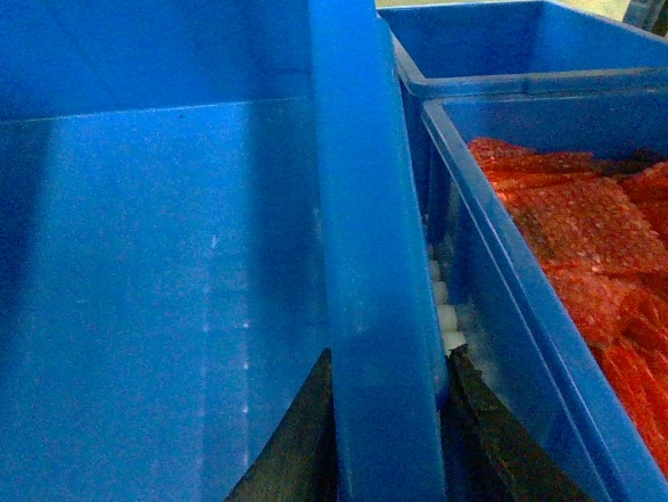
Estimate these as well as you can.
Who's closer to the camera, pixel (637, 295) or pixel (541, 21)?
Pixel (637, 295).

Who's closer to the camera, pixel (262, 166) or pixel (613, 312)?
Pixel (262, 166).

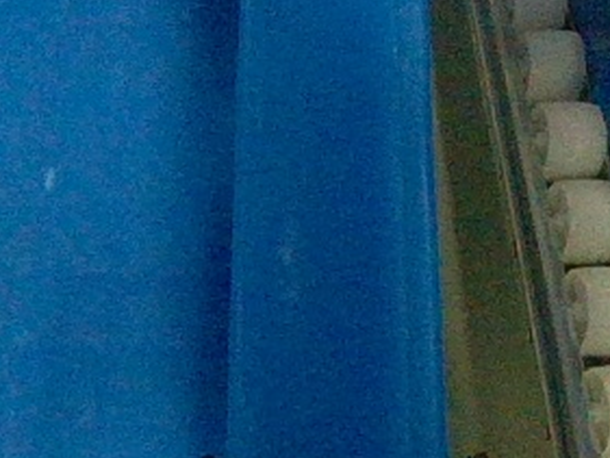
Who's closer to the camera, pixel (55, 140) or pixel (413, 68)?
Pixel (413, 68).

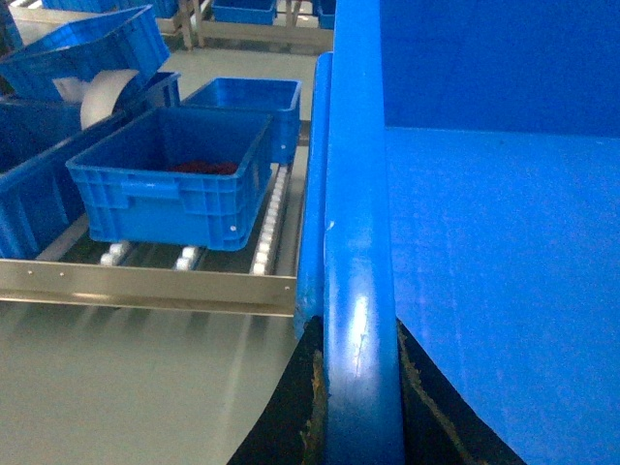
Who's closer to the camera, pixel (410, 182) or pixel (333, 288)?
Pixel (333, 288).

